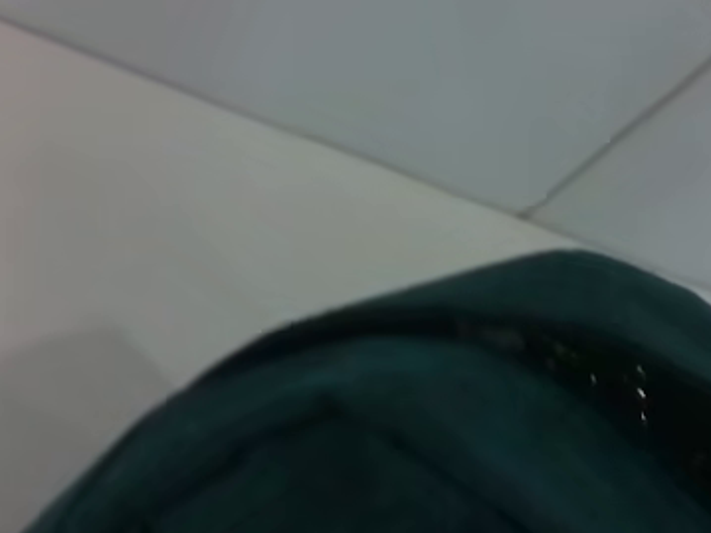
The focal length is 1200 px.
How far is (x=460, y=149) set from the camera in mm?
515

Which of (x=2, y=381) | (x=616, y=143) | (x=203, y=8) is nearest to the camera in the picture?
(x=2, y=381)

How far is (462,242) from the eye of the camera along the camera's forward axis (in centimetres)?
52.6

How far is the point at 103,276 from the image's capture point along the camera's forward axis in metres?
0.399

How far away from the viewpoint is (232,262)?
1.432 ft

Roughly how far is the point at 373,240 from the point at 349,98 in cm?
5.8

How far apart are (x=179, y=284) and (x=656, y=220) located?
0.855ft

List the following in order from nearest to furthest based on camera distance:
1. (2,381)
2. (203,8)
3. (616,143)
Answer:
(2,381)
(203,8)
(616,143)

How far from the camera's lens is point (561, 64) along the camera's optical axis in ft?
1.575

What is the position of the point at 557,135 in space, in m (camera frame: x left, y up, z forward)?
(-0.086, 0.056, 0.515)

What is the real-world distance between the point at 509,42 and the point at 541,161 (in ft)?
0.250

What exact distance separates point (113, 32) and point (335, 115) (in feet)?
0.310

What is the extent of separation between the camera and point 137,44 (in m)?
0.449

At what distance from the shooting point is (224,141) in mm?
469

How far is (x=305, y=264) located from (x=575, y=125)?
5.40 inches

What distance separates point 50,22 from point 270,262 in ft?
0.375

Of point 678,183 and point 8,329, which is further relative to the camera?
point 678,183

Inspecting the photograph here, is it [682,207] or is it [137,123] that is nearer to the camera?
[137,123]

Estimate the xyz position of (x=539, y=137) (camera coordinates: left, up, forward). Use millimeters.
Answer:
(-79, 55, 515)

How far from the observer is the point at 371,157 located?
0.513 meters

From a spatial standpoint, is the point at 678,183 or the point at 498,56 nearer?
the point at 498,56

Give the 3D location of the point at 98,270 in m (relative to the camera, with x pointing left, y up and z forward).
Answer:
(0.084, -0.001, 0.399)

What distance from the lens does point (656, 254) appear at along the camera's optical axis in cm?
59.8
